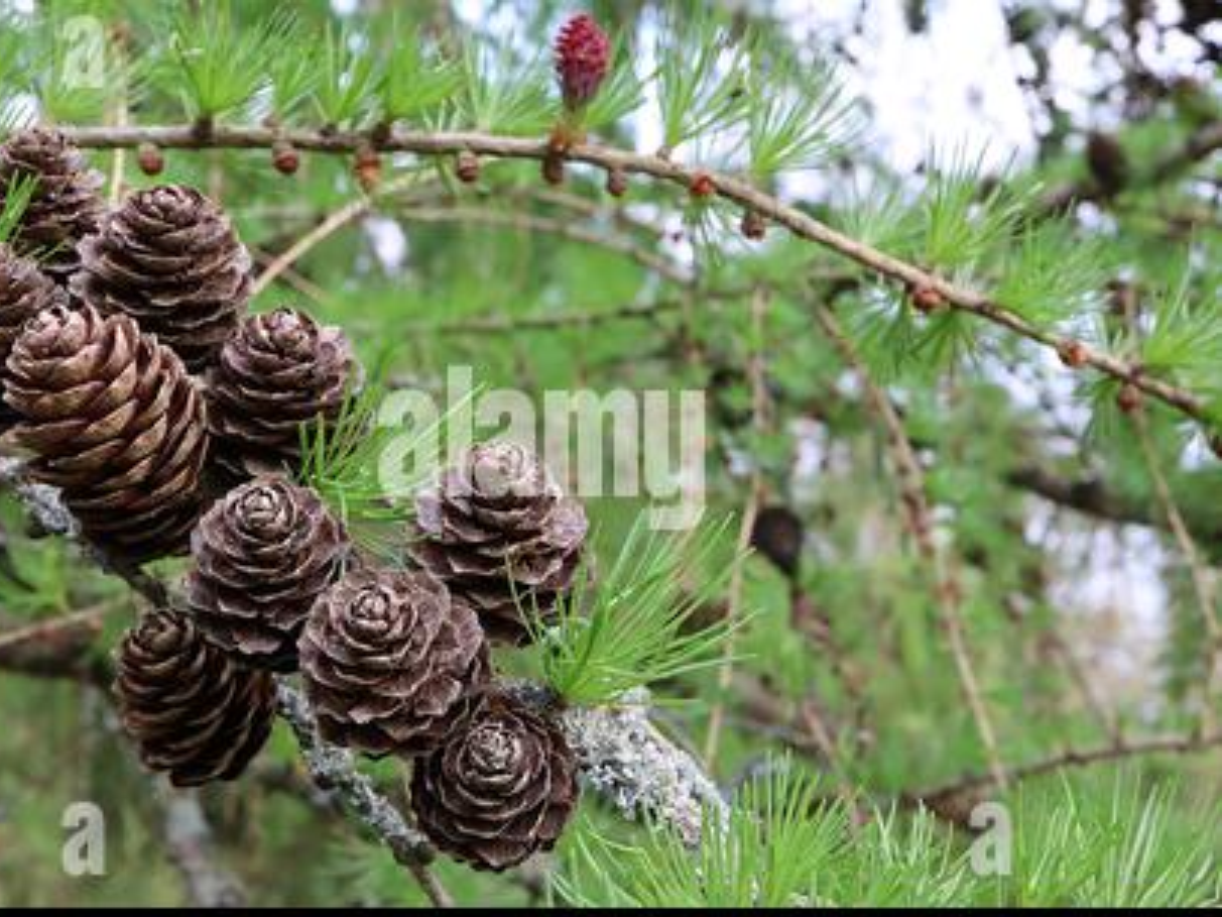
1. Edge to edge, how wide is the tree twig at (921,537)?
0.4 cm
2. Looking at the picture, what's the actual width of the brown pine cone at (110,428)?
2.4 cm
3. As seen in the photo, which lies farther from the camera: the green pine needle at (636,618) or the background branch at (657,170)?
the background branch
